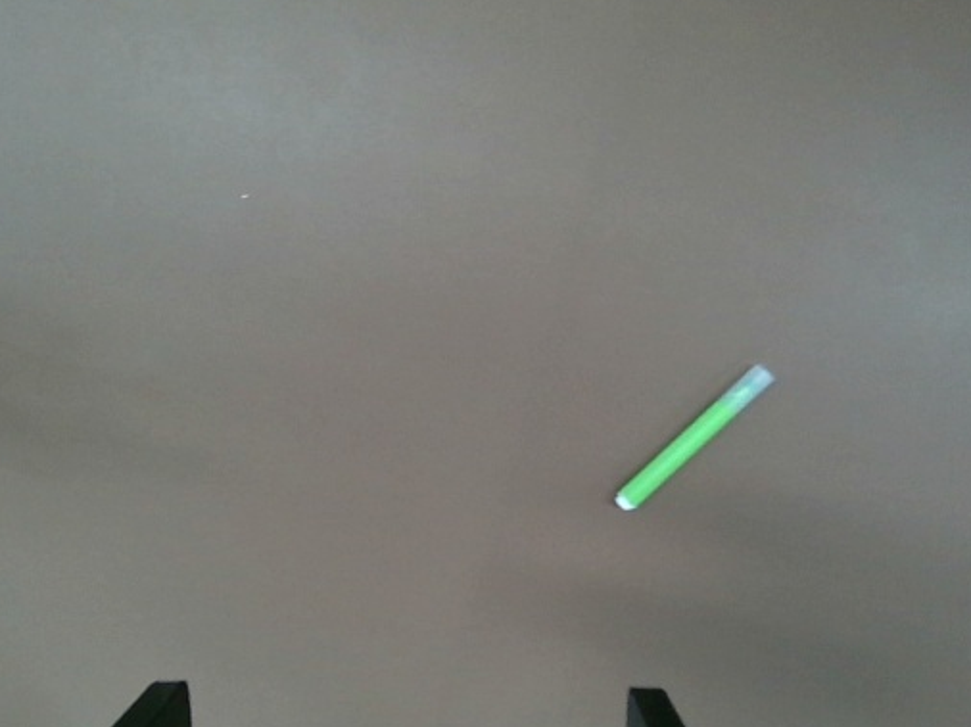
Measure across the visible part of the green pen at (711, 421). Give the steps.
Actual size ~ 13.3 cm
Edge pixels: (620, 507), (766, 370)
Size in the image = sqrt((766 - 620)**2 + (507 - 370)**2) = 200 px
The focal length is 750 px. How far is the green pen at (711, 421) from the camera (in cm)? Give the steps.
Distance = focal length * actual size / size in the image = 750 * 13.3 / 200 = 49.9 cm
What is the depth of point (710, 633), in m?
0.544
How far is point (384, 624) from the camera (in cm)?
56.6
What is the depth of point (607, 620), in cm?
54.9
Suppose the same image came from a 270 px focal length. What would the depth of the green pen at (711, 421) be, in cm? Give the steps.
Distance = focal length * actual size / size in the image = 270 * 13.3 / 200 = 18.0 cm
